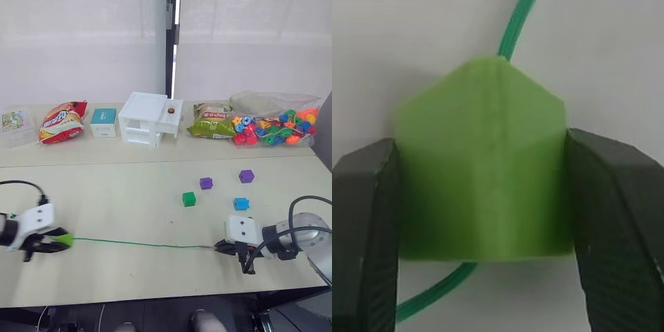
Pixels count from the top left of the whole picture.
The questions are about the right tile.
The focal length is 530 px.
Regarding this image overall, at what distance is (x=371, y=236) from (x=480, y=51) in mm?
49

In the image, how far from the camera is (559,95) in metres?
0.10

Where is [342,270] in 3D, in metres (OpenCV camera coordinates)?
(-0.018, 0.012, 0.063)

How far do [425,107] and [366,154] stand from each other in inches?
0.51

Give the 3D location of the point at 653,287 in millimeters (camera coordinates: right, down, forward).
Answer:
(18, 14, 66)

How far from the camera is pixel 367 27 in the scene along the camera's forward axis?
0.10 metres

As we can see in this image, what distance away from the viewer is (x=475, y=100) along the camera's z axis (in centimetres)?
8.1

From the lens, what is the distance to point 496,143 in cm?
8.0

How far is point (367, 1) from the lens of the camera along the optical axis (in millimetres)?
101

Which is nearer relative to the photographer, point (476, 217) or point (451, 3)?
point (476, 217)

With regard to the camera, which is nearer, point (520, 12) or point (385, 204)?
point (385, 204)

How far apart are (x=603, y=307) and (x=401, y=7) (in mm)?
65

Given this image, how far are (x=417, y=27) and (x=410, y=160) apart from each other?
0.03m

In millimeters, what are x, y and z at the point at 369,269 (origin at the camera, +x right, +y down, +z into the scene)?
(-16, 12, 65)

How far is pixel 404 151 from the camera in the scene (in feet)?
0.31

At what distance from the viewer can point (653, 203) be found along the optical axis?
7.2cm

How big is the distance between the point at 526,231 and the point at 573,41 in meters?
0.04

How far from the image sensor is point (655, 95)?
107mm

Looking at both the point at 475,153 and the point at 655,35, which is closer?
the point at 475,153

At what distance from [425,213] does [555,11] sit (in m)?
0.05

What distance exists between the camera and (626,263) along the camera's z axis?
71 millimetres
